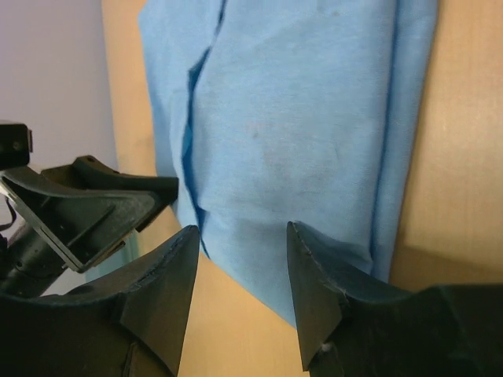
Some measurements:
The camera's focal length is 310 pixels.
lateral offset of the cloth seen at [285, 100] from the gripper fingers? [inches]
right: 0.8 inches
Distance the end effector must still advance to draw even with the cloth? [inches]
1.4 inches
